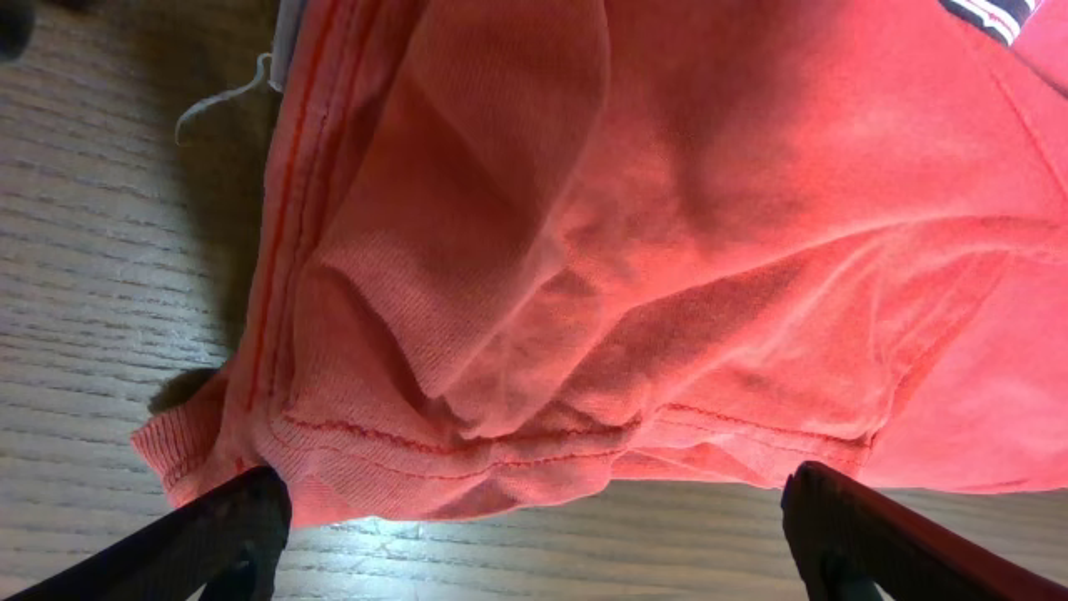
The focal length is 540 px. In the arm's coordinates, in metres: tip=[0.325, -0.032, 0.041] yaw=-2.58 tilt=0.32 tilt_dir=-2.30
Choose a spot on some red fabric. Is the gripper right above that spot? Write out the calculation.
Red fabric: pixel (664, 249)
Spot straight below the gripper: (495, 408)
Gap right in the picture ≈ 0.043 m
Gap up in the picture ≈ 0.031 m
Picture right, in the arm's axes = (cos(yaw), sin(yaw)) = (cos(-2.58), sin(-2.58)) = (-0.846, -0.533)
Picture up, in the arm's axes = (-sin(yaw), cos(yaw)) = (0.533, -0.846)
Move = gap right · picture right + gap up · picture up = 0.043 · (-0.846, -0.533) + 0.031 · (0.533, -0.846) = (-0.020, -0.049) m
New position = tip + move = (0.325, -0.032) + (-0.020, -0.049) = (0.305, -0.081) m
Distance to move = √((-0.020)² + (-0.049)²) = 0.053 m
Lined up (within 0.02 m)? 0.053 ≥ 0.02, so no
